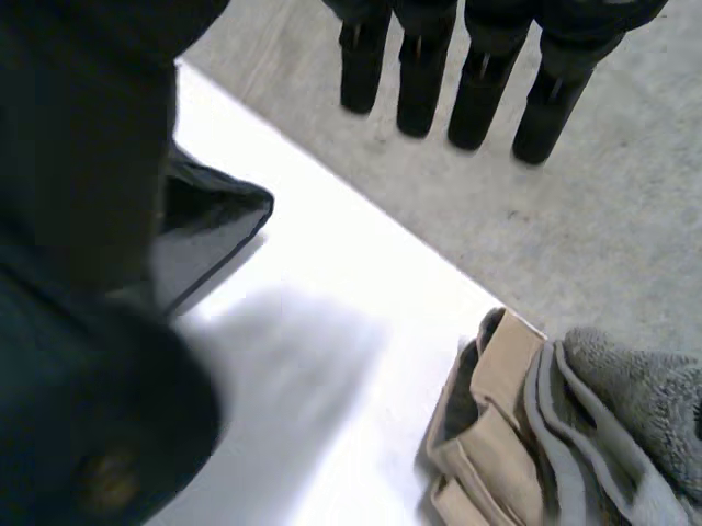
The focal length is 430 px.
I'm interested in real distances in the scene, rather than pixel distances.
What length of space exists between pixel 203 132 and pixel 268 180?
0.292ft

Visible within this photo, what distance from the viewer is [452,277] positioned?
569 mm

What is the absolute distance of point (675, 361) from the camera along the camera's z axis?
20.5 centimetres

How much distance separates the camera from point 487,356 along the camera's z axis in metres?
0.297

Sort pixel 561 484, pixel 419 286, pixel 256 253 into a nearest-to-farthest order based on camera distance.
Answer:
pixel 561 484 → pixel 256 253 → pixel 419 286

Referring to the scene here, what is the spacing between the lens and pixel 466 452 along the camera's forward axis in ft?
0.703

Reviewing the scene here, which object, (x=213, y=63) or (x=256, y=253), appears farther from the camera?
(x=213, y=63)

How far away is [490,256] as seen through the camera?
0.602m

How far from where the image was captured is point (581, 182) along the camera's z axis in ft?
1.773

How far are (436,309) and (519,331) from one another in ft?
0.402

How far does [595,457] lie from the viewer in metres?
0.204

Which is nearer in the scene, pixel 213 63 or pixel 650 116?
pixel 650 116

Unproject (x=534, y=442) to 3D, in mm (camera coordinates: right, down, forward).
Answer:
(104, 101, 237)

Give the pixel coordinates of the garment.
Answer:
(210, 219)

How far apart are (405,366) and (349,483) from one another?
4.93 inches

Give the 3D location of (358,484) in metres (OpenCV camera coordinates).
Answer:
(0.006, 0.116, 0.220)

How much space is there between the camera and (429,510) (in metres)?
0.234

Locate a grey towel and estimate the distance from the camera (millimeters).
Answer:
[636, 407], 207 millimeters

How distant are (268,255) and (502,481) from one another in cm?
22.1
